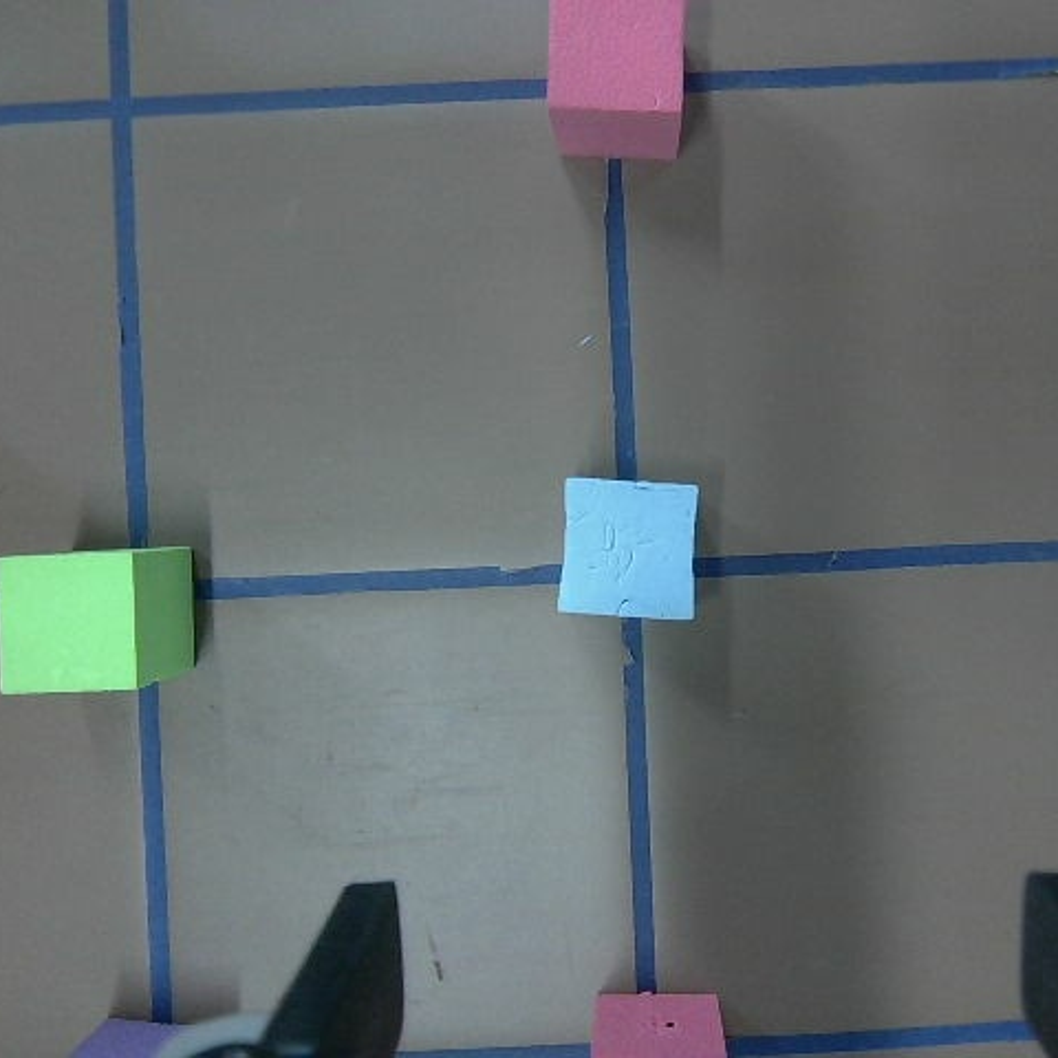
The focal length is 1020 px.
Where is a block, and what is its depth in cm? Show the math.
Pixel: (87, 618)
Edge pixels: (91, 551), (99, 688)
Span in the image = sqrt((99 - 91)^2 + (688 - 551)^2) = 137 px
Actual span ≈ 5.9 cm
Distance = focal length * actual span / span in the image = 1020 * 5.9 / 137 = 43.9 cm
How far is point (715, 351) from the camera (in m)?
0.502
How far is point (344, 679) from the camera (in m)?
0.503
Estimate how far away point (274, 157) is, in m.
0.500
